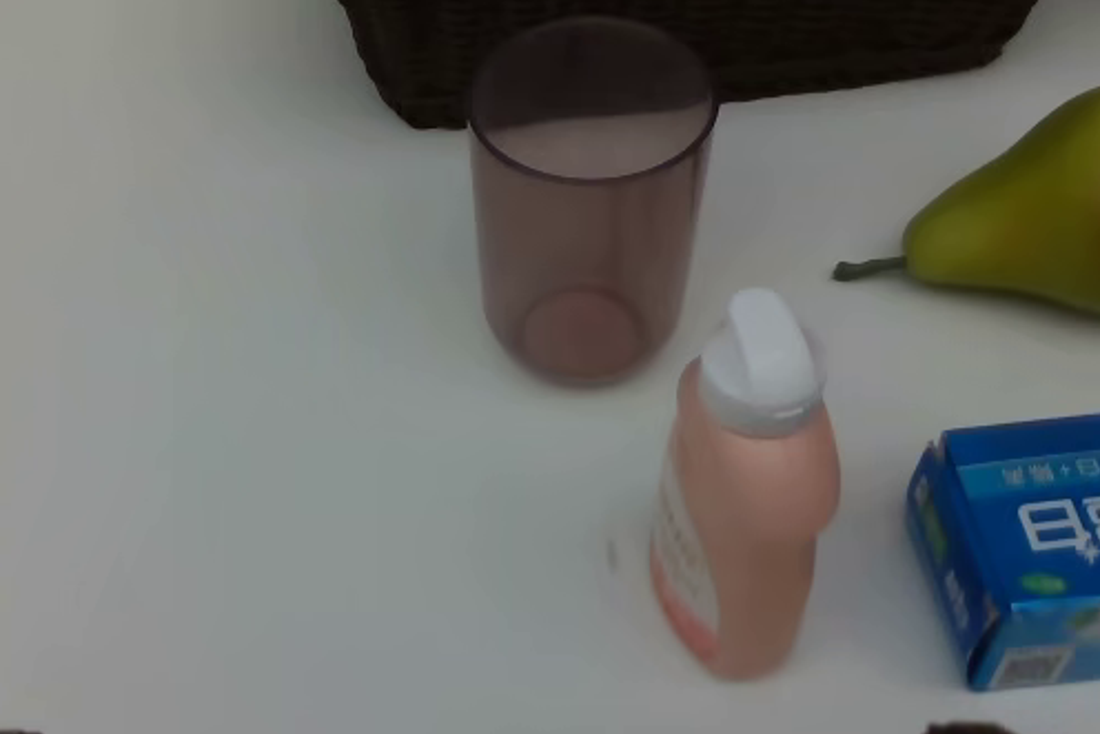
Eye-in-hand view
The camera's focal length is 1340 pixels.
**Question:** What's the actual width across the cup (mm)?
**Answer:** 53 mm

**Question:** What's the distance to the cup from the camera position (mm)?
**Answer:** 293 mm

